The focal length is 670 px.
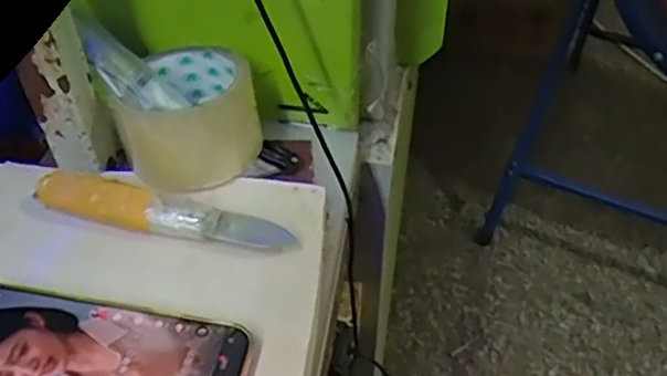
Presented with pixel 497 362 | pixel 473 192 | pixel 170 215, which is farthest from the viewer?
pixel 473 192

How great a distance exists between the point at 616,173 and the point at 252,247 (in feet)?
4.207

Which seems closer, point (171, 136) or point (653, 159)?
point (171, 136)

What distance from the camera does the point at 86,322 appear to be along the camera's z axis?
36.2 centimetres

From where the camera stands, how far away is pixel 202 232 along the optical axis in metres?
0.400

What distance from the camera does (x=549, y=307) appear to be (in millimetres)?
1216

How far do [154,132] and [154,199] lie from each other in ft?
0.141

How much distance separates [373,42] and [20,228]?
0.275m

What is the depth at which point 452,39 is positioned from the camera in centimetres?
147.3

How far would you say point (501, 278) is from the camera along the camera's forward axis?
1274 mm

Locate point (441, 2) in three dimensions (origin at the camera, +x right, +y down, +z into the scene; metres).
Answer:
(0.091, -0.157, 0.570)

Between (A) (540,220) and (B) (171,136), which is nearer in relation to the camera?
(B) (171,136)

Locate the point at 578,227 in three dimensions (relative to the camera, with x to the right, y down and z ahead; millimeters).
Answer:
(495, 79, 1357)

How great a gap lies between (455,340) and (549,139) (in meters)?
0.589

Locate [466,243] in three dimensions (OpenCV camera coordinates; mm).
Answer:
(262, 110, 1323)

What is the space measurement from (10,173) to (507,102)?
1268mm

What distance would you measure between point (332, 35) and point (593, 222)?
1068 mm

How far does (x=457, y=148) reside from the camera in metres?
1.703

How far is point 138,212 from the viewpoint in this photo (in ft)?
1.341

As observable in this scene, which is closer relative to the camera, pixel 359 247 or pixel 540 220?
pixel 359 247

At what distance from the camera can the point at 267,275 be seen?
397 mm

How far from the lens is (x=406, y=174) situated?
4.551 ft

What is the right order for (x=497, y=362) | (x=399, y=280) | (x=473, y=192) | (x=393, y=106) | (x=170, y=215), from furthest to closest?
(x=473, y=192) > (x=399, y=280) > (x=497, y=362) > (x=393, y=106) > (x=170, y=215)
